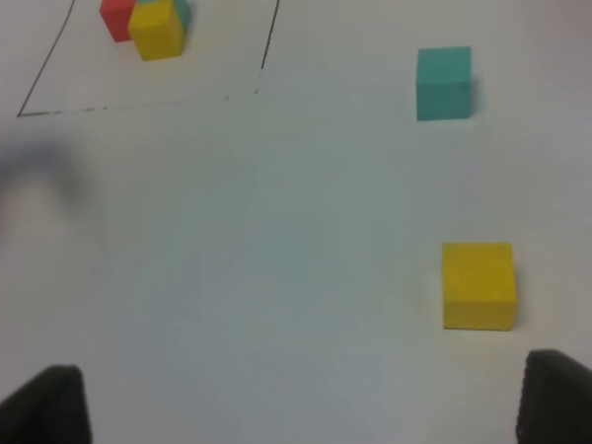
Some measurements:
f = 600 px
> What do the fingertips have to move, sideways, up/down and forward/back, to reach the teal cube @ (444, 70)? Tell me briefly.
The move is 12.9 cm right, 1.5 cm up and 35.1 cm forward.
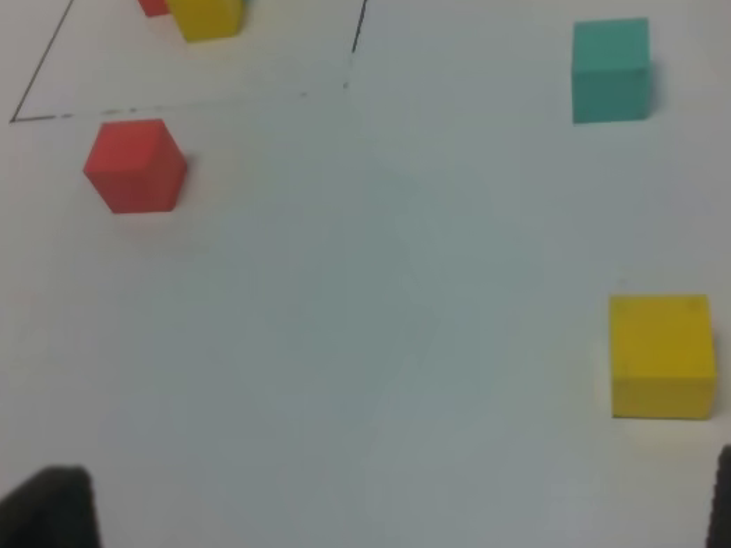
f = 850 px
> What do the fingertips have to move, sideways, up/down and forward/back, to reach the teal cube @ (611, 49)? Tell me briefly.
The move is 13.4 cm right, 1.5 cm up and 35.0 cm forward.
